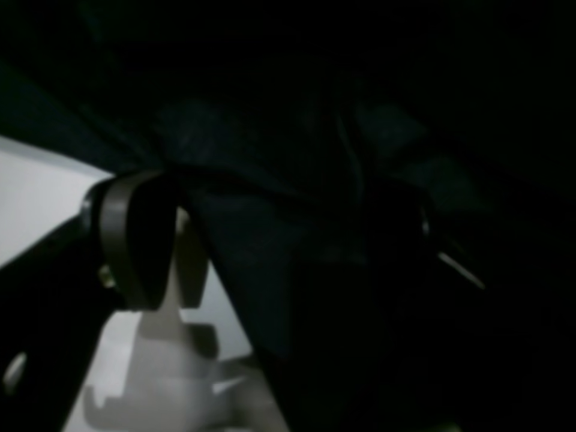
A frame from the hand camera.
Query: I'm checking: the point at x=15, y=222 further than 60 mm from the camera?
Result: Yes.
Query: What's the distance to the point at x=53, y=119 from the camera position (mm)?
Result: Roughly 126 mm.
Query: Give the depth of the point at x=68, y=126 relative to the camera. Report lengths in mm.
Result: Roughly 127 mm.
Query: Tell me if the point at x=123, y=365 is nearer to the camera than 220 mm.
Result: Yes.
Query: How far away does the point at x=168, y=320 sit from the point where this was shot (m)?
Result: Roughly 0.143 m.
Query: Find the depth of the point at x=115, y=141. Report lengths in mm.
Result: Roughly 128 mm.
